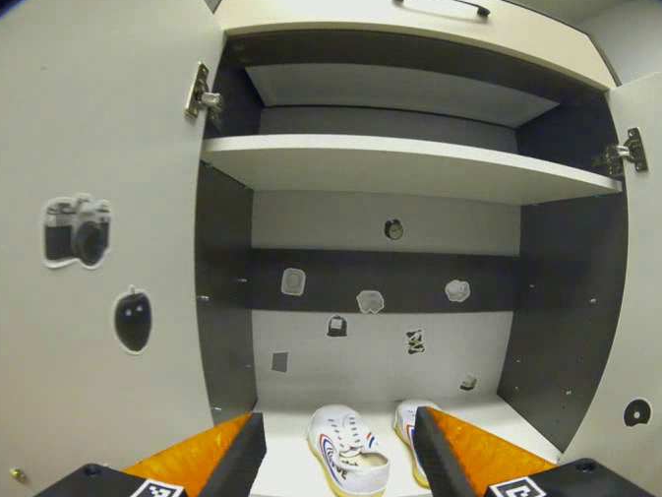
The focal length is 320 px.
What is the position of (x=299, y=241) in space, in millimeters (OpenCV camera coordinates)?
(-56, -14, 557)

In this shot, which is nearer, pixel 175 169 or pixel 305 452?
pixel 175 169

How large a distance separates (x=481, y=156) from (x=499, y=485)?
12.87 inches

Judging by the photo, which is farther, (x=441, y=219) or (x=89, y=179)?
(x=441, y=219)

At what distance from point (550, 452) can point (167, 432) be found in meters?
0.533

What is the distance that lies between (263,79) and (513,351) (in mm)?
719

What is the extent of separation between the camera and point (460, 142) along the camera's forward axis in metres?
0.551

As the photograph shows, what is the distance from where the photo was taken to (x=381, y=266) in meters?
0.556

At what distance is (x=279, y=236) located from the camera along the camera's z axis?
0.557 m

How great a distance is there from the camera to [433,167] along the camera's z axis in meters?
0.349

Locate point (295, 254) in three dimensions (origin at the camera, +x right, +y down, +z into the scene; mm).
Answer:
(-63, 12, 557)

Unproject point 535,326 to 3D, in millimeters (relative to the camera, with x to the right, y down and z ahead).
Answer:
(369, 152, 464)

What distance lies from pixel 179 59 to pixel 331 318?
501mm

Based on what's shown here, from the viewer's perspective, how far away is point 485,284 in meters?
0.551

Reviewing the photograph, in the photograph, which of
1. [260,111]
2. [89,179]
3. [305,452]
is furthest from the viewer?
[260,111]

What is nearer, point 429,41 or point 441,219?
point 429,41

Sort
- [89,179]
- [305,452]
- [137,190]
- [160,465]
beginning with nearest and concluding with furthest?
[160,465] < [89,179] < [137,190] < [305,452]

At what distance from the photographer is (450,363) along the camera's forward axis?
0.551 m

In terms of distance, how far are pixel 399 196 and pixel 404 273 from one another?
159mm

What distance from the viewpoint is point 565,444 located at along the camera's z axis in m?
0.291

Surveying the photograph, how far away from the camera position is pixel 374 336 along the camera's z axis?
1.818 ft

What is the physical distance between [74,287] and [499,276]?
0.631m

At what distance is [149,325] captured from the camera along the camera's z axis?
0.185 metres
